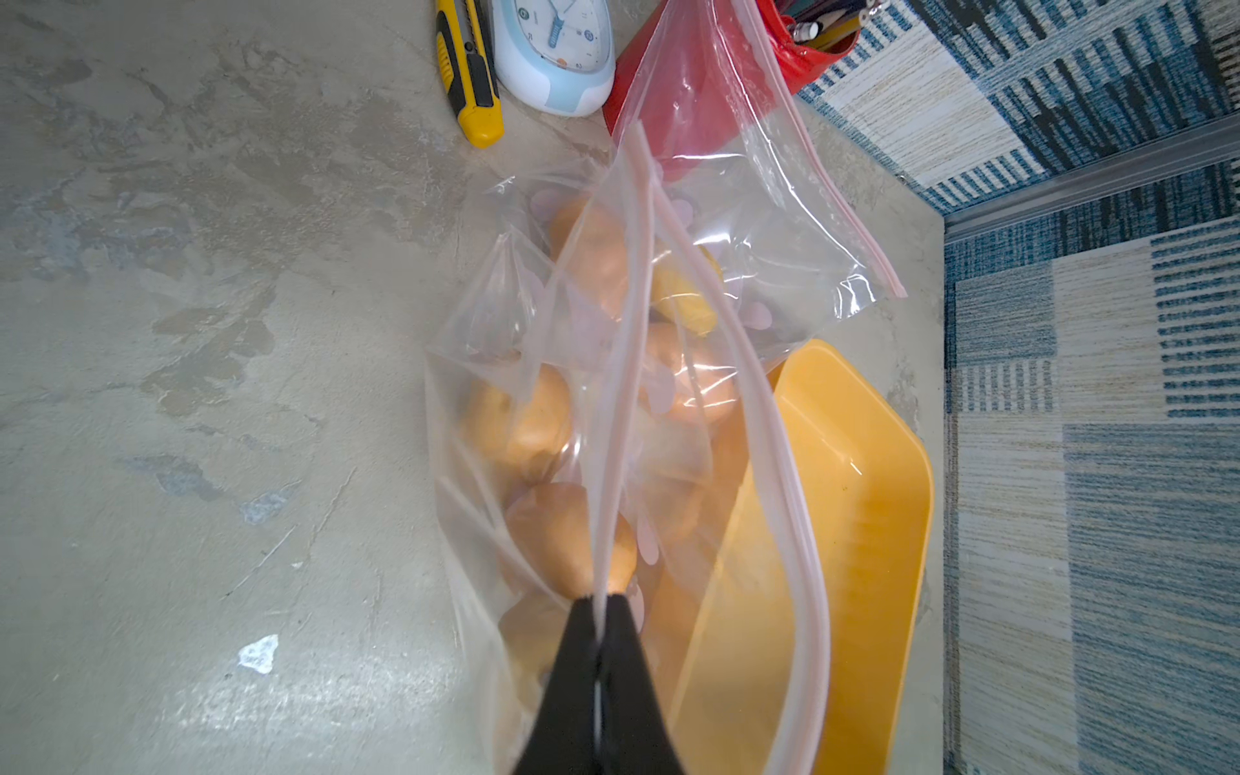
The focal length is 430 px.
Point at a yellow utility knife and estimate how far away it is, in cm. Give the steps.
Position in the image: (467, 66)
Endpoints: (442, 76), (493, 69)
Size in pixels = sqrt((493 - 442)**2 + (76 - 69)**2) = 51 px
True size ~ 3.5 cm
Distance from the camera = focal length * true size / size in pixels = 430 * 3.5 / 51 = 29.5 cm
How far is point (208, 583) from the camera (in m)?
0.217
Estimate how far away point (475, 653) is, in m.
0.276
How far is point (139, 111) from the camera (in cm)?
22.0
